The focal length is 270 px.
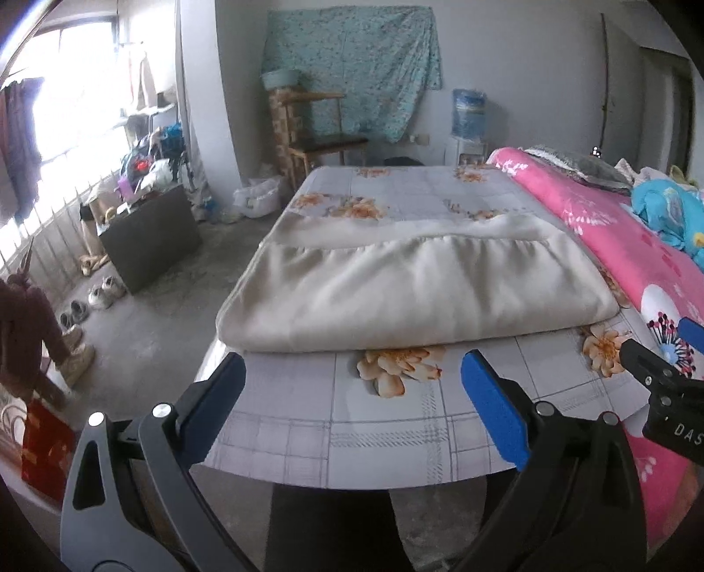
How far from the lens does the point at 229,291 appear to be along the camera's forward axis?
43.14 inches

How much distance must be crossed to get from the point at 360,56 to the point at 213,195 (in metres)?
1.485

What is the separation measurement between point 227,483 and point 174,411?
744 millimetres

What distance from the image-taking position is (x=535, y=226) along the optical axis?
37.6 cm

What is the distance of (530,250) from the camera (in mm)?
330

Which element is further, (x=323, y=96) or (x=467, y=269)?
(x=323, y=96)

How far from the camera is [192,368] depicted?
800mm

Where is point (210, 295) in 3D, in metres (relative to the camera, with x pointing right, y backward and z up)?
(-0.640, -1.080, -0.069)

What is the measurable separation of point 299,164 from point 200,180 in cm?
75.9

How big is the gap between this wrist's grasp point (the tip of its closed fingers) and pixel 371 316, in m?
0.124

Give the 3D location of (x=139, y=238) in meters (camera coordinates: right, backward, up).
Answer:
(-1.110, -1.059, 0.215)

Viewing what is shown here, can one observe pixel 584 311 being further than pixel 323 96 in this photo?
No

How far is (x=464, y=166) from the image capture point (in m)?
0.746

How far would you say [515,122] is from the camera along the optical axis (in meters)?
1.641

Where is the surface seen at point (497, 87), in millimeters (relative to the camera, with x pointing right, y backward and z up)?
(1120, -1487, 1509)

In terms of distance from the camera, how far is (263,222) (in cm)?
155.3

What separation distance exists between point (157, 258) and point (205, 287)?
1.344ft

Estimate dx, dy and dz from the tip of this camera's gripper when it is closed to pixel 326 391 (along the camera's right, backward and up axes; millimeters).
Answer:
(-25, -105, -68)

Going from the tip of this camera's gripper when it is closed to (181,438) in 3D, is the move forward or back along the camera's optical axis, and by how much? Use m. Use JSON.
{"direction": "back", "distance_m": 0.074}

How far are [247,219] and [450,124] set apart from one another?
1663mm

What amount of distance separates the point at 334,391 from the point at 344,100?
2082mm

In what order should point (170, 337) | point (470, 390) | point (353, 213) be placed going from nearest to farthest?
point (470, 390) < point (353, 213) < point (170, 337)

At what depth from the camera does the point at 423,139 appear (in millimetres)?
1865

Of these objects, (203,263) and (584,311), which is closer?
(584,311)

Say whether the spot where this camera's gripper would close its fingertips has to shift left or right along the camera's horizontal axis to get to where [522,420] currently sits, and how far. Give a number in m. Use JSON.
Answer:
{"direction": "right", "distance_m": 0.050}

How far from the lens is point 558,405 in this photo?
18.9 cm

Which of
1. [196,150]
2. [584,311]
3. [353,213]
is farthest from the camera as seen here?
[196,150]
